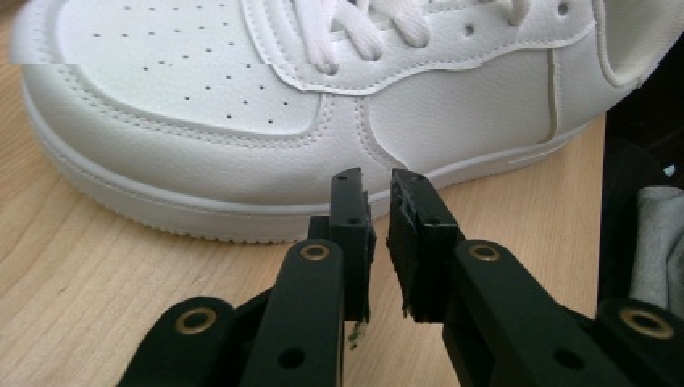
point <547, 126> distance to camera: 161 millimetres
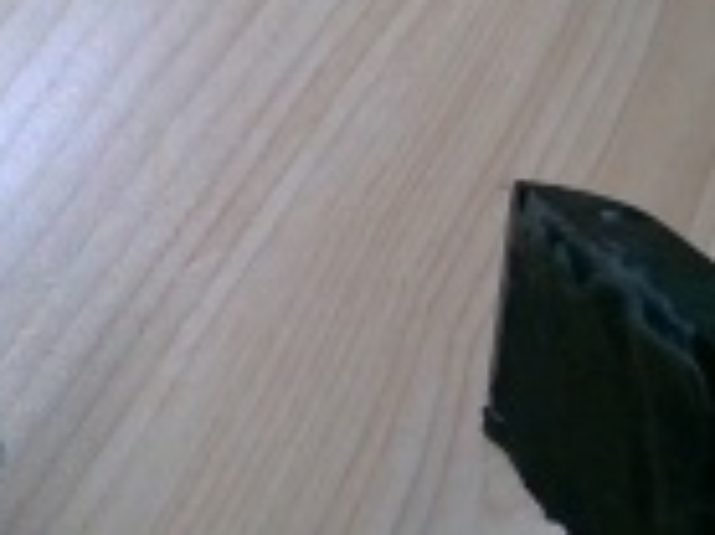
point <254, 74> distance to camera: 192 millimetres
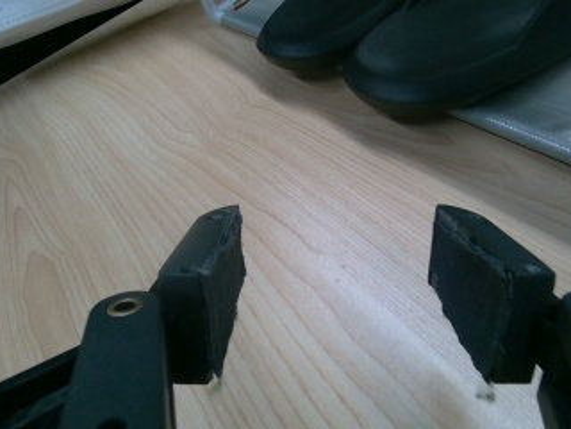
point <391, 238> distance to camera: 182 millimetres
